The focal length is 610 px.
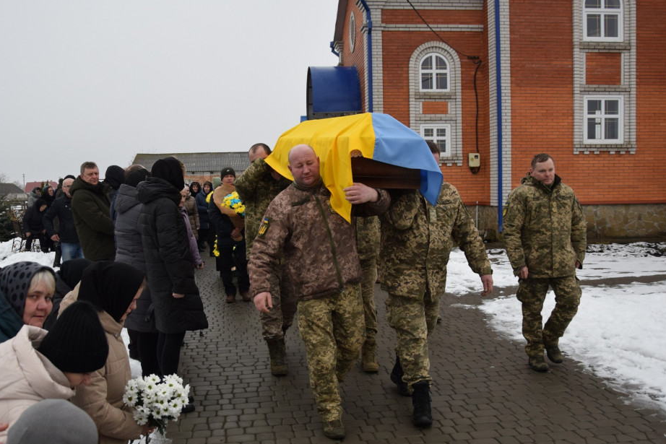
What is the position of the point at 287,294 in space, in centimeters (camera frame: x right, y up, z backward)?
(-46, -72, -604)

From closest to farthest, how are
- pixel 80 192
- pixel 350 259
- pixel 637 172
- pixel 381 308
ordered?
pixel 350 259
pixel 80 192
pixel 381 308
pixel 637 172

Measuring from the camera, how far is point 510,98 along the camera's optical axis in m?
16.9

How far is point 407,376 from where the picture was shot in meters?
4.68

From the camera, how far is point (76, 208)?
6700 millimetres

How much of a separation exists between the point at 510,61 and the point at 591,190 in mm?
4153

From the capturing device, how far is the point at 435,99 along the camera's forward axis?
1806cm

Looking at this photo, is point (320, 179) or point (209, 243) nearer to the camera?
point (320, 179)

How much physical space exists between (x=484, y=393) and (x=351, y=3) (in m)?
17.7

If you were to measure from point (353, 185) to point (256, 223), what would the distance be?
2156 millimetres

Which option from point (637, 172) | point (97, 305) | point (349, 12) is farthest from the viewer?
point (349, 12)

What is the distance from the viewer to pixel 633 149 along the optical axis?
56.8ft

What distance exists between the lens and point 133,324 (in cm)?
522

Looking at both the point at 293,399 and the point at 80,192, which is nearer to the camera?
the point at 293,399

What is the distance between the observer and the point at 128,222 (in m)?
5.45

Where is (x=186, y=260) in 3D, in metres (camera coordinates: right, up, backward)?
(-1.22, -0.32, -4.99)

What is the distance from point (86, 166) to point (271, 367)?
10.8 ft

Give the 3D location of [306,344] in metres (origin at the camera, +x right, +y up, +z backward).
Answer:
(-0.19, -0.90, -4.43)

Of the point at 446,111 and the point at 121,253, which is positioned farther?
the point at 446,111

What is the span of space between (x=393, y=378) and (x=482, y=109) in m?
14.0

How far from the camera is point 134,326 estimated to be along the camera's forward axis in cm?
521

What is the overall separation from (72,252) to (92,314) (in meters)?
8.00

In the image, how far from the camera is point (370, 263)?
596 cm
